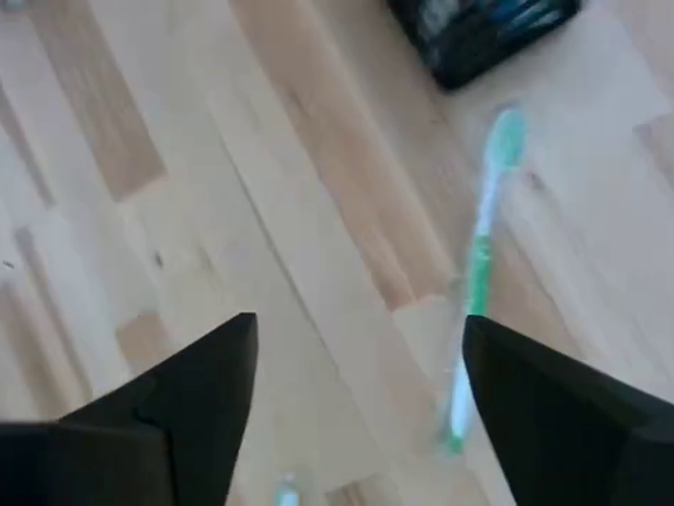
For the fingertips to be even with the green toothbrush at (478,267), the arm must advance 13 centimeters.
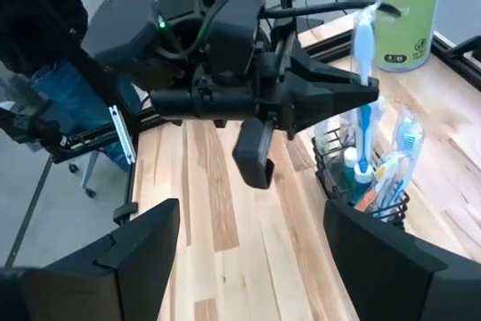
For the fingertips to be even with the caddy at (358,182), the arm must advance 27 centimeters.
